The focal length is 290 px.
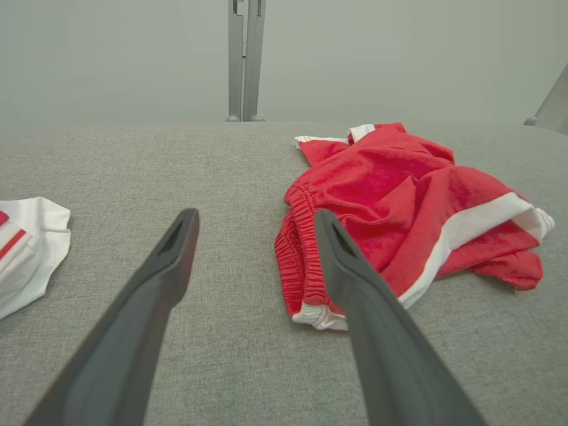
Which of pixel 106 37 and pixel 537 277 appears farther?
pixel 106 37

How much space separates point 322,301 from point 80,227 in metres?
0.202

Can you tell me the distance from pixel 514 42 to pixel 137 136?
3.274 feet

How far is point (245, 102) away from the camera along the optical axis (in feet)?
2.389

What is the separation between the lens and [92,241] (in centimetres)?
21.3

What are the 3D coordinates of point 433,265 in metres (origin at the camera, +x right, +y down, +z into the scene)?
(0.097, 0.034, 0.199)

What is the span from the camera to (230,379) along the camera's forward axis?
164 millimetres

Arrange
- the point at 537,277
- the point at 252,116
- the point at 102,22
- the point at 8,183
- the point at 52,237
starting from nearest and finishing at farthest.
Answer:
the point at 52,237, the point at 537,277, the point at 8,183, the point at 102,22, the point at 252,116

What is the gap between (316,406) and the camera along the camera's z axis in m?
0.164

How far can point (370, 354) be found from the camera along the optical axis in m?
0.067

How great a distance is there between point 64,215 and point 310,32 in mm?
655

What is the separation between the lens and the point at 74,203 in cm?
24.0

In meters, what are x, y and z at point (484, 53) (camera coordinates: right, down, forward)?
(0.538, -0.430, 0.805)

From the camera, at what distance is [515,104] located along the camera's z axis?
952 mm

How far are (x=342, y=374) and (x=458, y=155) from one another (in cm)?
33.9

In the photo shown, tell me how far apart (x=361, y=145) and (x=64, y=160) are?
0.312 metres

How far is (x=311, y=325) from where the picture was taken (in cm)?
19.4

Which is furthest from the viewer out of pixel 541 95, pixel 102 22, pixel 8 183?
pixel 541 95

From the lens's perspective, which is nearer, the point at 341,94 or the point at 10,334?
the point at 10,334

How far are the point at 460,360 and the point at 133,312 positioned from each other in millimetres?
210

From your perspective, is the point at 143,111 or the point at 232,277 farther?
the point at 143,111

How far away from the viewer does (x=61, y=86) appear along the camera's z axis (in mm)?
574

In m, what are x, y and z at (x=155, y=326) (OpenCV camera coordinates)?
(-0.031, 0.028, 0.067)
